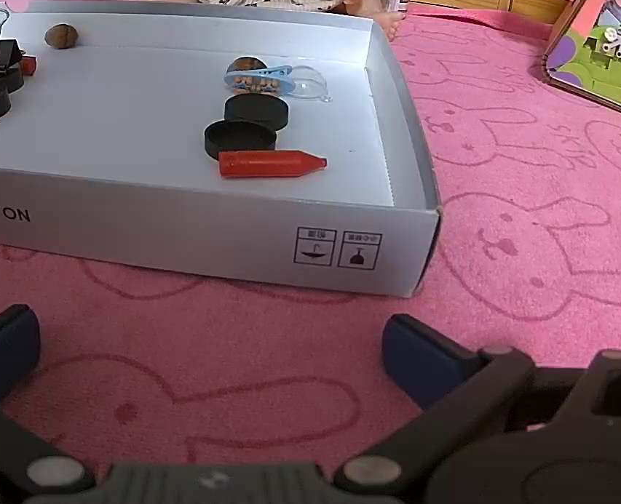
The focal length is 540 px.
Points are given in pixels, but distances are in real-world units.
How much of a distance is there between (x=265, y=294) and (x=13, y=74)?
21.4cm

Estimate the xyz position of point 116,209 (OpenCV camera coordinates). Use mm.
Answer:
(-61, -13, 164)

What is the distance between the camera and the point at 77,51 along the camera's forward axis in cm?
32.7

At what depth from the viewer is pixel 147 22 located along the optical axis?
0.34m

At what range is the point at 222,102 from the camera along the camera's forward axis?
28.6 centimetres

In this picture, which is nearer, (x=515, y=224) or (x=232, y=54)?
(x=515, y=224)

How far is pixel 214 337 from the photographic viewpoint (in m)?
0.17

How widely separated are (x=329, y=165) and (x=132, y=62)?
161 mm

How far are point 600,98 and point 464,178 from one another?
199 millimetres

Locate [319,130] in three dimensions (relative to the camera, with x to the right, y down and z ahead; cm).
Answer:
(0.5, -6.2, 27.4)

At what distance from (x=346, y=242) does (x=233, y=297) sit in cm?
4.2

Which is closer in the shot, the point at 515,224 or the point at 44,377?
the point at 44,377

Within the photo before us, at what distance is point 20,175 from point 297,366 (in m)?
0.11

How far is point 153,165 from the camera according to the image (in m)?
0.23

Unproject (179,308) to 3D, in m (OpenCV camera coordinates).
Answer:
(-0.042, 0.019, 0.171)

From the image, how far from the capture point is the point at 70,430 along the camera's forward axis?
5.17 inches

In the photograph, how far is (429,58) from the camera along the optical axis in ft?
1.30

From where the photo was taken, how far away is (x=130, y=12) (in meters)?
0.34

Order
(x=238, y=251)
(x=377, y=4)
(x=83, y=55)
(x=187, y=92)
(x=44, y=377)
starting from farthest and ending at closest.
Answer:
(x=377, y=4) > (x=83, y=55) > (x=187, y=92) > (x=238, y=251) > (x=44, y=377)

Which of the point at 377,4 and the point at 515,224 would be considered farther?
the point at 377,4

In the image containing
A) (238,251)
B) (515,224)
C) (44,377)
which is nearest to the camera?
(44,377)

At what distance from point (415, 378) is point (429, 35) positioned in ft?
1.29

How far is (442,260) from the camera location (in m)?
0.21
